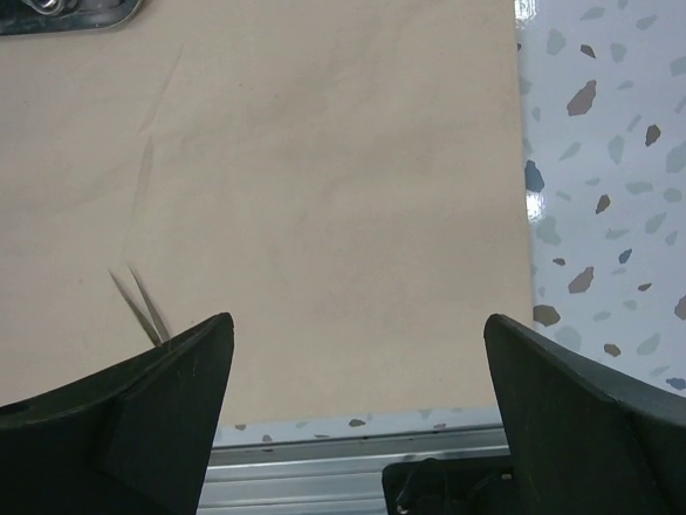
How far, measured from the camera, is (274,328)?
0.347 m

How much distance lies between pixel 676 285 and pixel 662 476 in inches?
11.97

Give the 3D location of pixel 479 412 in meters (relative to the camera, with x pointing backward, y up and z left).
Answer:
(-0.353, -0.122, -0.107)

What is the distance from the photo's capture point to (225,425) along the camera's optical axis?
384mm

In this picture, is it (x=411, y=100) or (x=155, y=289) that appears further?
(x=155, y=289)

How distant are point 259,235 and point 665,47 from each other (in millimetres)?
273

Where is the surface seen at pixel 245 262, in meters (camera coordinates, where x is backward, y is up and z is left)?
(-0.332, -0.004, 0.069)

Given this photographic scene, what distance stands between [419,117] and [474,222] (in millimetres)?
77

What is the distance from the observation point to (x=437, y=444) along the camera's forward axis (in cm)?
36.8

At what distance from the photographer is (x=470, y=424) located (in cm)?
35.8

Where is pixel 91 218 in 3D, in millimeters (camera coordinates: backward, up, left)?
(-334, 28, 178)

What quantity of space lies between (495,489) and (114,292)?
0.328 metres

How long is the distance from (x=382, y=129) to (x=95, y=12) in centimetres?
18.5

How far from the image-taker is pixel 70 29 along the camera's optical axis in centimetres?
28.8

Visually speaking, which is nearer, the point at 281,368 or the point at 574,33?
the point at 574,33

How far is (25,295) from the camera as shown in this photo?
0.363m

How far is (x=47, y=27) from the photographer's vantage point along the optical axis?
28.8cm

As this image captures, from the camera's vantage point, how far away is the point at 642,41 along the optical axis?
25.7cm

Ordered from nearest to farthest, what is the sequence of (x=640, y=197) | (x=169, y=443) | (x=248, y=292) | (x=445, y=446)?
(x=169, y=443) → (x=640, y=197) → (x=248, y=292) → (x=445, y=446)

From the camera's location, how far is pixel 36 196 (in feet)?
1.092

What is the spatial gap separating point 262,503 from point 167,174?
29.7 cm

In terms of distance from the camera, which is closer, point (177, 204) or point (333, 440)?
point (177, 204)

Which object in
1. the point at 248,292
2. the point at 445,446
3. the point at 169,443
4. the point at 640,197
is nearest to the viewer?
the point at 169,443
